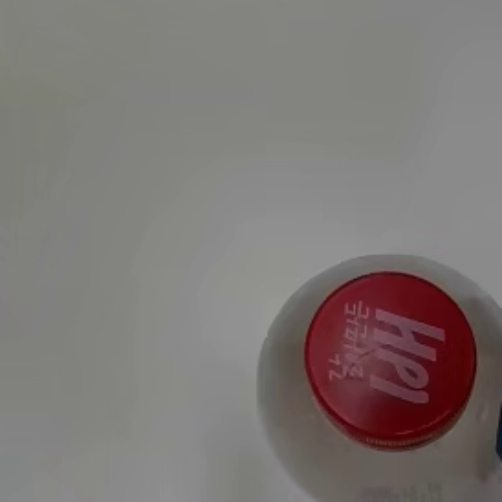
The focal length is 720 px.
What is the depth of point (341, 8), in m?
0.384
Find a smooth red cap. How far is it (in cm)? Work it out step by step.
Pixel: (380, 360)
Endpoints: (390, 273), (390, 447)
Size in the image = 447 - 273 = 174 px
True size ≈ 3.0 cm
Distance from the camera = focal length * true size / size in the image = 720 * 3.0 / 174 = 12.4 cm
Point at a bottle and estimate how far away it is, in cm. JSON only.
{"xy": [367, 389], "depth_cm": 12.4}
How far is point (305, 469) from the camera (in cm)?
17.1
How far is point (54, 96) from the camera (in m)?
0.407
